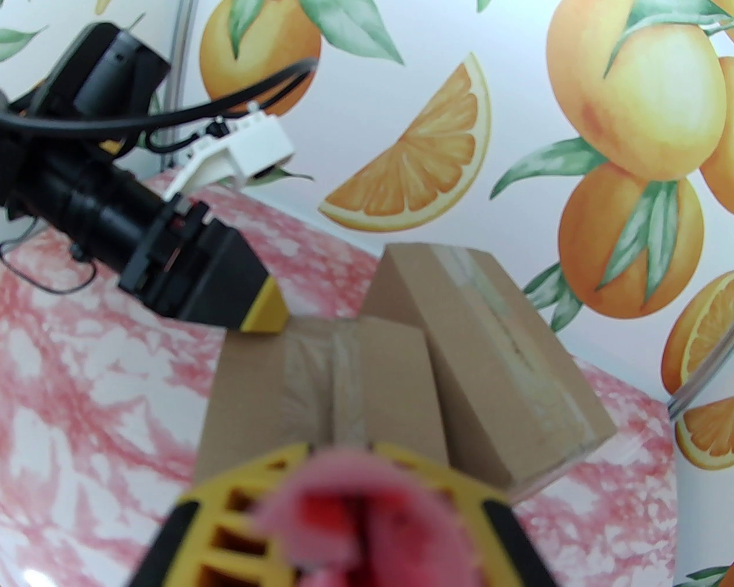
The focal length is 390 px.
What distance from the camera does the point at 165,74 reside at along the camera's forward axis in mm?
173

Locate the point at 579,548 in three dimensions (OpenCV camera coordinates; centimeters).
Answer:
(24.9, 29.6, 30.6)

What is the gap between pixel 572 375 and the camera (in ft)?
0.895

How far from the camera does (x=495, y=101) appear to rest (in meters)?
0.470

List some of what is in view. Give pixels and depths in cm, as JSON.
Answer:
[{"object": "cutter", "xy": [354, 505], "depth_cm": 6.3}]

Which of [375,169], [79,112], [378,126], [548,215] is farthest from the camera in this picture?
[375,169]

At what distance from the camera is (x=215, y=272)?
0.639 feet

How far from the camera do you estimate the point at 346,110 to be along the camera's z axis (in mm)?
563

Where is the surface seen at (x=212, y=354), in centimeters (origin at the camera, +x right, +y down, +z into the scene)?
(-16.9, 6.8, 40.0)

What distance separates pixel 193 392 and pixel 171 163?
603mm

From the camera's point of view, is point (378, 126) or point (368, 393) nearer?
point (368, 393)

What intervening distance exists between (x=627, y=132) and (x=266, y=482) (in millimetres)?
575

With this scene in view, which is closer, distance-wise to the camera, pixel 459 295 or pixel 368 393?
pixel 368 393

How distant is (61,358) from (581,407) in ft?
1.647

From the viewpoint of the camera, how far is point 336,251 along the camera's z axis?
2.031 feet

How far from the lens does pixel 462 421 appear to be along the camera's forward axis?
0.759ft

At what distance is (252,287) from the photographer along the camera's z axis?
0.207 meters

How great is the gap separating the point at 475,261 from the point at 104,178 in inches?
12.43
